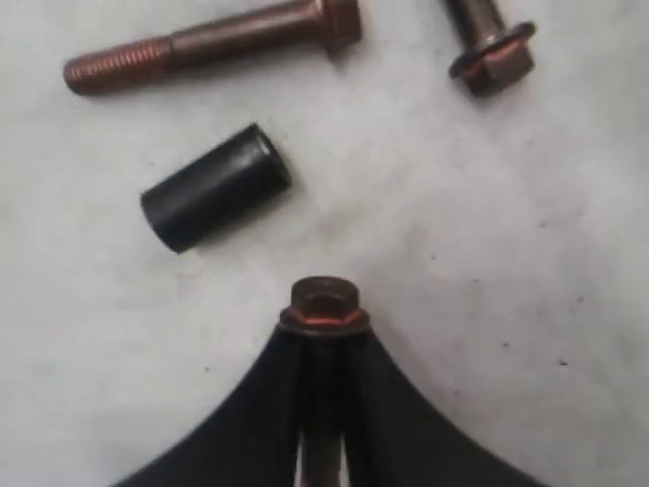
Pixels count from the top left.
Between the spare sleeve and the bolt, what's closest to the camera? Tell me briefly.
Closer: the bolt
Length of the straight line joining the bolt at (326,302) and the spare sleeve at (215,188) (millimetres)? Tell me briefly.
About 44 millimetres, straight-line.
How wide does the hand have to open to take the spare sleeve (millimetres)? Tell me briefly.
18 millimetres, roughly.
